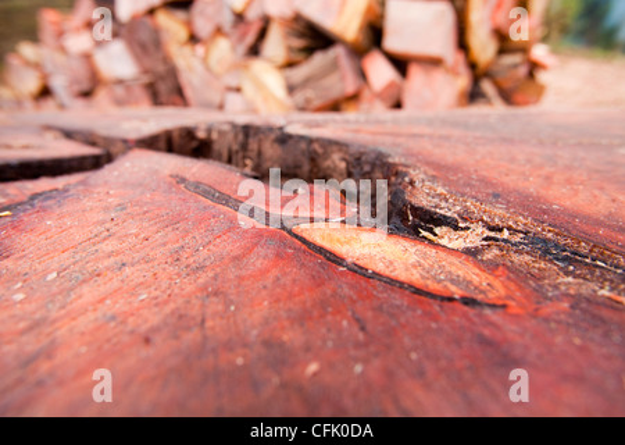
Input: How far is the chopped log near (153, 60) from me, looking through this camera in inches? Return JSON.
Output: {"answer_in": 45.6}
